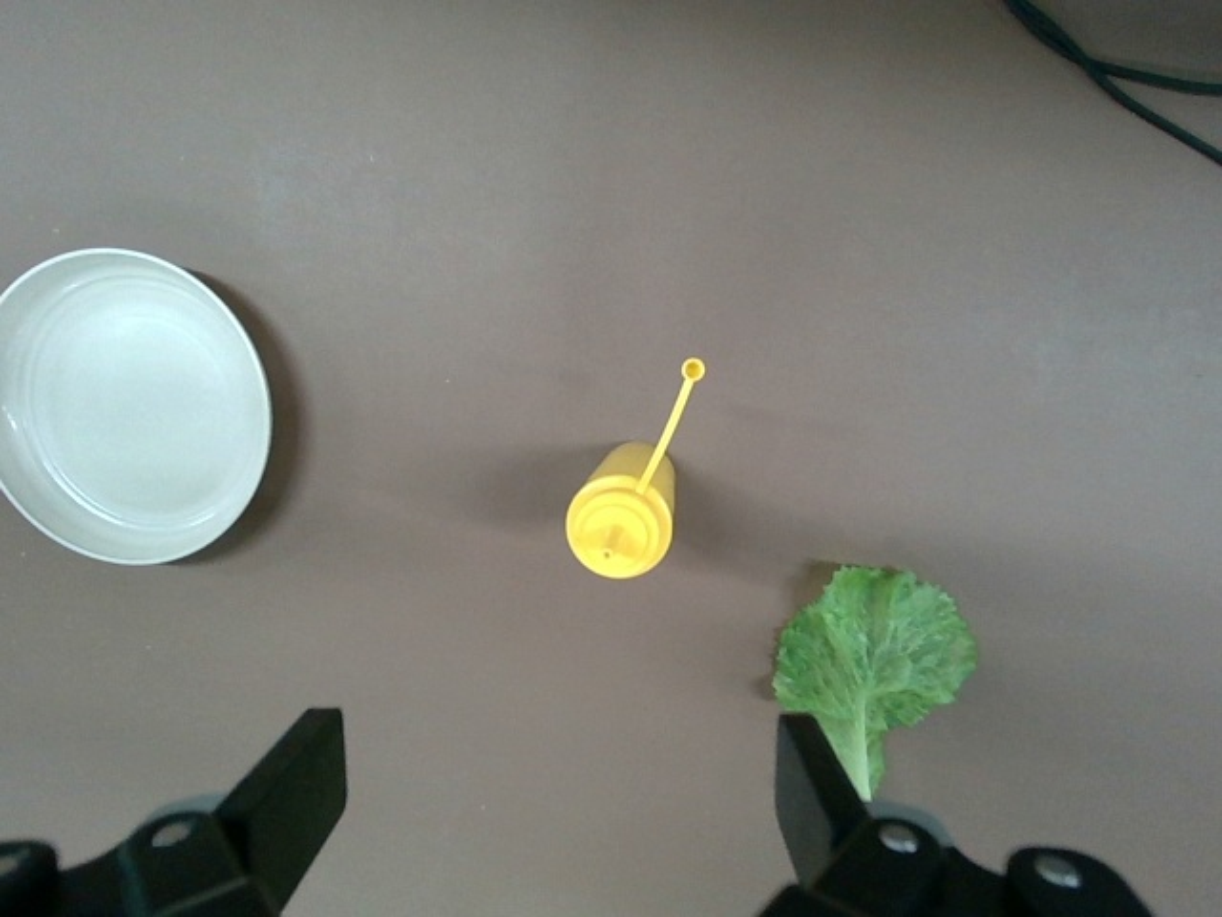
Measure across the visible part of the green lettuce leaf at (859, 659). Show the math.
True size: about 10.4 cm
Edge pixels: (801, 610), (926, 714)
Size in the image = sqrt((926 - 801)^2 + (714 - 610)^2) = 163 px
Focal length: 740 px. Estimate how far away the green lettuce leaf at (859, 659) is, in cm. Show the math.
Distance from the camera = focal length * true size / size in the image = 740 * 10.4 / 163 = 47.2 cm
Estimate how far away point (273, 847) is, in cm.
11.9
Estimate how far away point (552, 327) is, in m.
0.458
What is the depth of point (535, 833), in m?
0.509
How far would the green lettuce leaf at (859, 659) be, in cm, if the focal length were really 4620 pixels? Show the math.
Distance from the camera = focal length * true size / size in the image = 4620 * 10.4 / 163 = 294.8 cm
